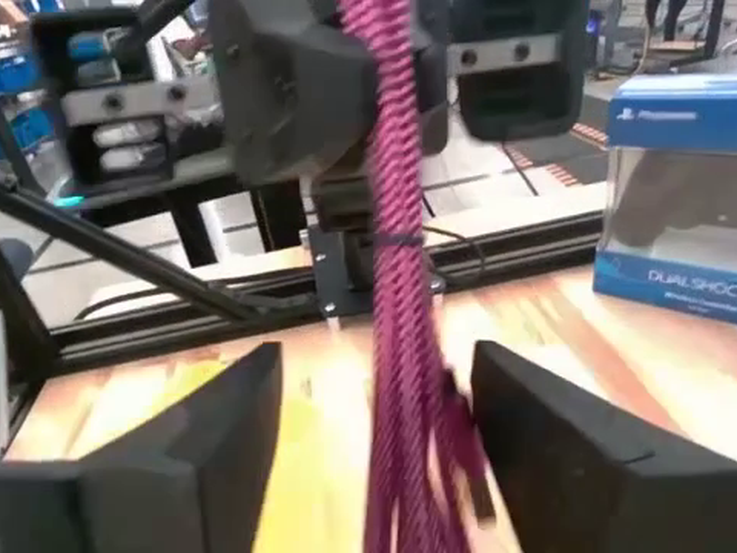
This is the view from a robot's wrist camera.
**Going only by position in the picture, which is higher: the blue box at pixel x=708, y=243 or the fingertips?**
the blue box at pixel x=708, y=243

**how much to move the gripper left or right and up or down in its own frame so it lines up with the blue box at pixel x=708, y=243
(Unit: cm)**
29.3 to the right / 5.6 down

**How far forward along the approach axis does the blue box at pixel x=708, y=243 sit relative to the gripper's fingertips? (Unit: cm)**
28.3

